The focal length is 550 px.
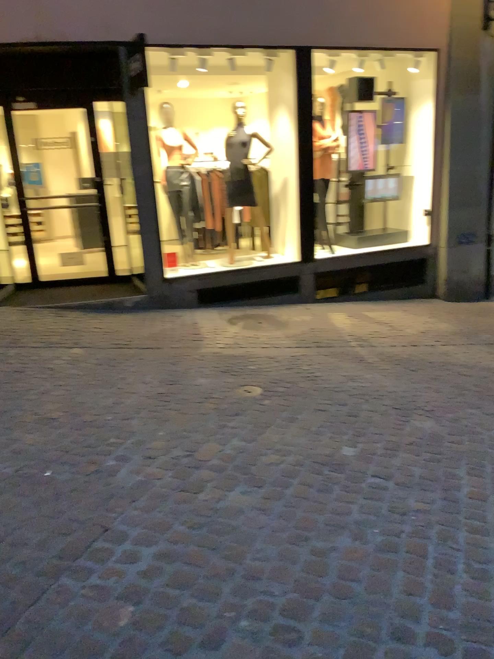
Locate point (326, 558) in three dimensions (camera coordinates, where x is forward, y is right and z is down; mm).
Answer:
(1966, 292, 852)

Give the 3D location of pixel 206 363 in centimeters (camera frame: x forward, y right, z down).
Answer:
(437, -32, 33)

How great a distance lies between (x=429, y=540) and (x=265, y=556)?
642 mm

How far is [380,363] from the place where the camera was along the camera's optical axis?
14.9 feet

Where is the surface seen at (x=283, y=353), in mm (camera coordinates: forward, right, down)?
(4738, 322, 264)

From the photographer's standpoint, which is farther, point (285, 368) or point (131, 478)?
point (285, 368)

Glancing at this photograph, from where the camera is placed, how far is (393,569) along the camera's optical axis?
192 cm

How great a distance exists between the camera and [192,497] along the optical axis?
2.36 meters

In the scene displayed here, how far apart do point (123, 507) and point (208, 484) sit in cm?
40

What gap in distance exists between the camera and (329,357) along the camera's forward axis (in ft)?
15.2

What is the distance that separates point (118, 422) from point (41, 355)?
1633 millimetres

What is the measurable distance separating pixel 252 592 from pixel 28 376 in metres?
2.73

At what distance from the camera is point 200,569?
1897mm

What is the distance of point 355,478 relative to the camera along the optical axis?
2545 millimetres

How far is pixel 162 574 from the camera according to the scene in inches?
73.7

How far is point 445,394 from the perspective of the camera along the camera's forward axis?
3.74m

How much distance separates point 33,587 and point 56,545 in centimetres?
21

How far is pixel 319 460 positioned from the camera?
8.93 ft

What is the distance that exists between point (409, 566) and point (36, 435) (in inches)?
79.1
